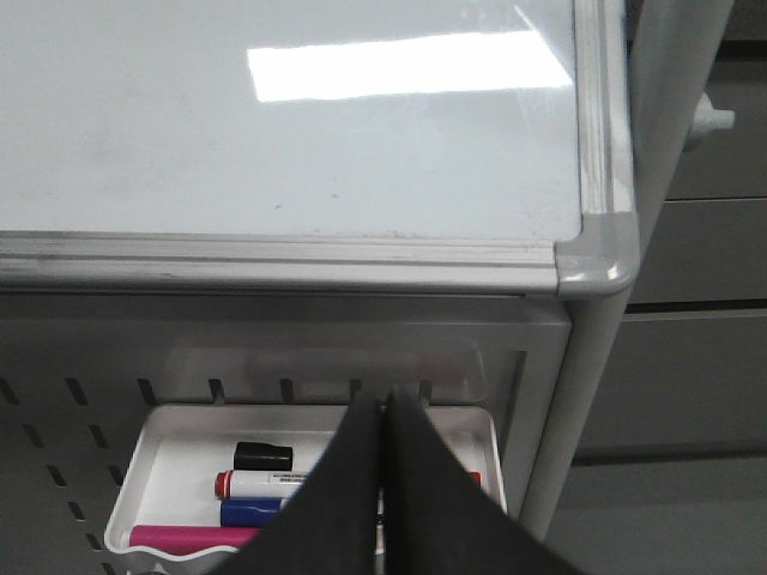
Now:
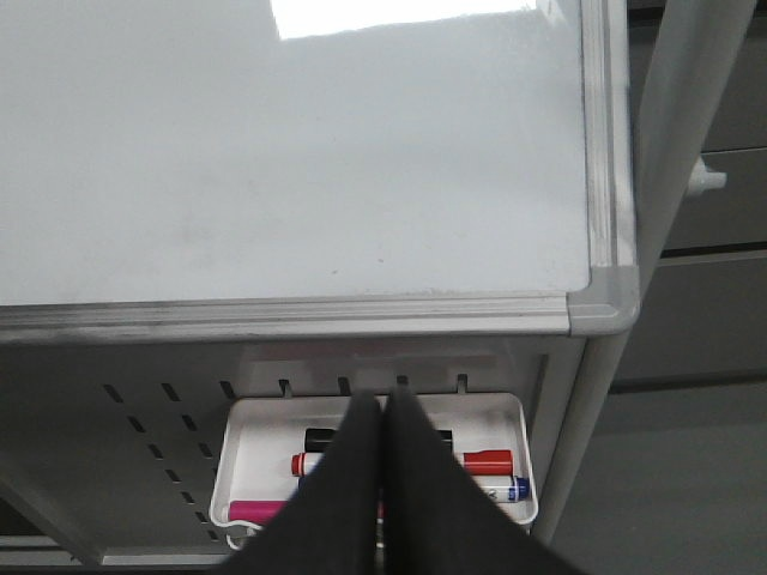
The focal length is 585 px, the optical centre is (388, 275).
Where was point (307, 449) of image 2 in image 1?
[236, 466]
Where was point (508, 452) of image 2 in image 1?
[476, 473]
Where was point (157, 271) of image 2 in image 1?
[57, 195]
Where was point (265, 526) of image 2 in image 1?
on the gripper
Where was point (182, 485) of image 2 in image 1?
[86, 523]
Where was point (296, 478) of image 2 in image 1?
[218, 502]
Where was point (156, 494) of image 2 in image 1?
[55, 535]
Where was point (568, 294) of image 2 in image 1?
[556, 243]
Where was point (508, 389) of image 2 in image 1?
[478, 402]
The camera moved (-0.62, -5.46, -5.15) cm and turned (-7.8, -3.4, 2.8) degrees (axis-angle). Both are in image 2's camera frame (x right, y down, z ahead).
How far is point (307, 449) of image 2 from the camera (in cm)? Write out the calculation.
Match in image 1: (236, 466)
Lens distortion: small
Without the rotation = (236, 466) rotated by (7.8, 3.4, -2.8) degrees = (284, 385)
Shift in y = 385 - 449 = -64 px
Pixels from centre = 385 - 275 = 110 px
Depth = (focal length × move down - pixels from centre × move ahead) / shift = (585 × (-5.46) - 110 × (-5.15)) / (-64) = (-3194.1 - (-566.5)) / (-64) = -2627.6 / (-64) = 41.1 cm
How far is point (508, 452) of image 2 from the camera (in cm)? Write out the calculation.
Match in image 1: (476, 473)
Lens distortion: small
Without the rotation = (476, 473) rotated by (7.8, 3.4, -2.8) degrees = (516, 384)
Shift in y = 384 - 452 = -68 px
Pixels from centre = 384 - 275 = 109 px
Depth = (focal length × move down - pixels from centre × move ahead) / shift = (585 × (-5.46) - 109 × (-5.15)) / (-68) = (-3194.1 - (-561.35)) / (-68) = -2632.75 / (-68) = 38.7 cm
